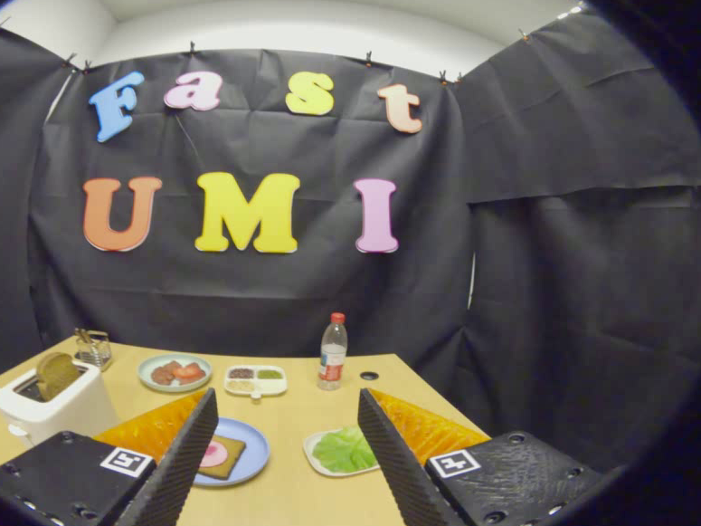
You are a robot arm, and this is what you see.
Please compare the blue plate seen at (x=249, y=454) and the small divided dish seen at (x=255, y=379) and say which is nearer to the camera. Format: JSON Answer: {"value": "blue plate"}
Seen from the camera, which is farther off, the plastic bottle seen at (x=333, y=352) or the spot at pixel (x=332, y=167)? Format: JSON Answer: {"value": "spot at pixel (x=332, y=167)"}
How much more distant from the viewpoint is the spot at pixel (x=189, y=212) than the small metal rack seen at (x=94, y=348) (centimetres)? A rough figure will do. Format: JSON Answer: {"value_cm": 38}
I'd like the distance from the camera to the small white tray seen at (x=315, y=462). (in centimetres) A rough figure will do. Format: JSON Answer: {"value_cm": 39}
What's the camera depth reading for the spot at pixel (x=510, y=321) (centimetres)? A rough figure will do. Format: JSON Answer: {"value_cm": 89}
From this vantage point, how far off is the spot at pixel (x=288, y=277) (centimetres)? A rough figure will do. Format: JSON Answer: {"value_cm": 100}
